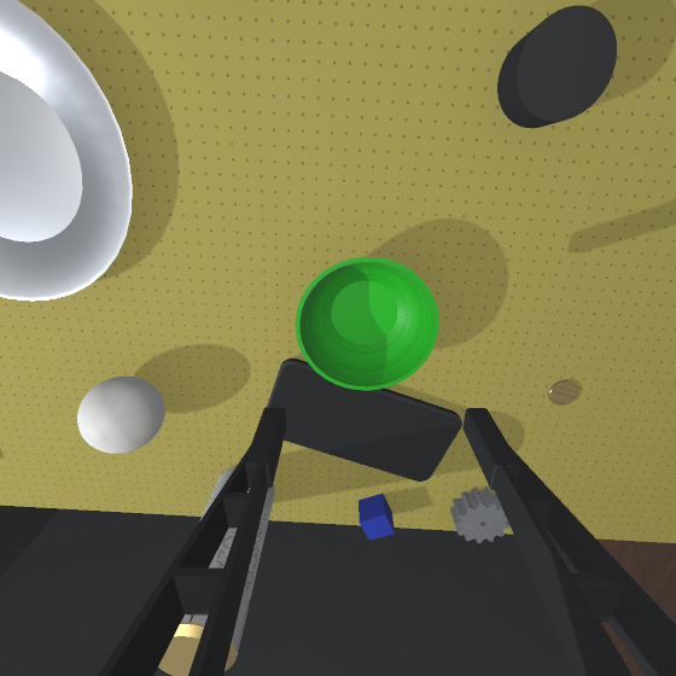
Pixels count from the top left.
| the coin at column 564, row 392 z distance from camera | 289 mm. |
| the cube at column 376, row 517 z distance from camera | 317 mm. |
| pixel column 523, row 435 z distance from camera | 308 mm. |
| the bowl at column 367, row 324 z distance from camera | 268 mm. |
